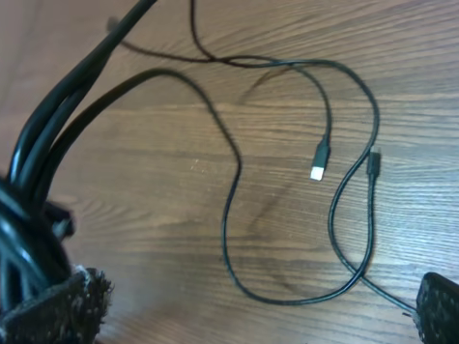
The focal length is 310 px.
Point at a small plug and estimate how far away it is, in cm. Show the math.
Pixel: (322, 154)
Edges: (315, 180), (326, 138)
Size in pixels = √((326 - 315)² + (180 - 138)²) = 43 px
True size ≈ 4.7 cm
Distance = focal length × true size / size in pixels = 310 × 4.7 / 43 = 33.9 cm
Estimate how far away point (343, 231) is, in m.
0.308
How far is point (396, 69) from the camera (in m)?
0.327
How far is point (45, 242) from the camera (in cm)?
10.9
